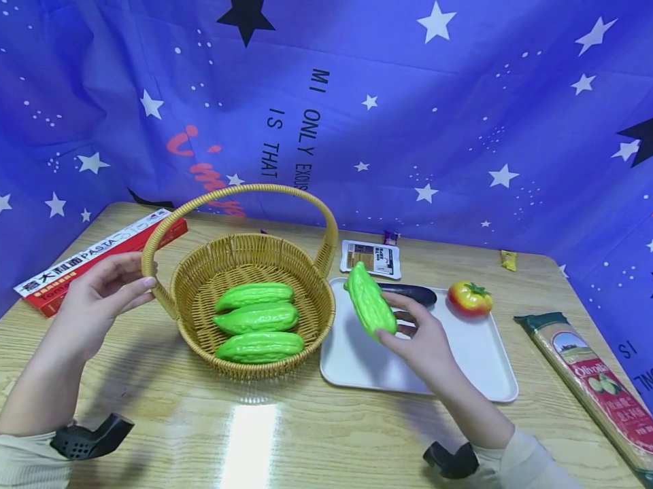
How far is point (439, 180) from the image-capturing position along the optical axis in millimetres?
624

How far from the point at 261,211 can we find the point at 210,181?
0.136m

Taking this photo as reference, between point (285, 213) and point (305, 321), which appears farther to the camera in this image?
point (285, 213)

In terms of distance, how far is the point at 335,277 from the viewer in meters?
0.624

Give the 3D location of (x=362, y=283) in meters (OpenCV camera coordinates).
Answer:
(0.049, 0.059, 0.460)

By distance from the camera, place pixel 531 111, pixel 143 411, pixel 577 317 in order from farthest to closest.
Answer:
pixel 577 317 > pixel 531 111 > pixel 143 411

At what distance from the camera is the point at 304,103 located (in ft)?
1.653

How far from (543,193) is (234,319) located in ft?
2.011

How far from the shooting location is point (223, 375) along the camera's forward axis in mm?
478

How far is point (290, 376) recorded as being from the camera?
492mm

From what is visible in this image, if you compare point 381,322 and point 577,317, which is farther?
point 577,317

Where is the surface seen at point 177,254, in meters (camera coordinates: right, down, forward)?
(-0.285, 0.021, 0.638)

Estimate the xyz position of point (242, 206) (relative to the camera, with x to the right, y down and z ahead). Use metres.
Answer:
(-0.176, -0.089, 0.703)

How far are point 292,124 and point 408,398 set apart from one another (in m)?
0.491

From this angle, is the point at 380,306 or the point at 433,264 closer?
the point at 380,306

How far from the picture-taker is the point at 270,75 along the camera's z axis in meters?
0.494

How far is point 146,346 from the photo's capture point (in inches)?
19.75

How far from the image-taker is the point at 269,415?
224.6 cm

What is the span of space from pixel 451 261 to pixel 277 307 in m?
0.406

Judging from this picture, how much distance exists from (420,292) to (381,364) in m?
0.156

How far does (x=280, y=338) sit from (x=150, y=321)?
0.225m

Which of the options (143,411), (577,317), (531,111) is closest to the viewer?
(143,411)

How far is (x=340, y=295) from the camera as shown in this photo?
1.956 ft
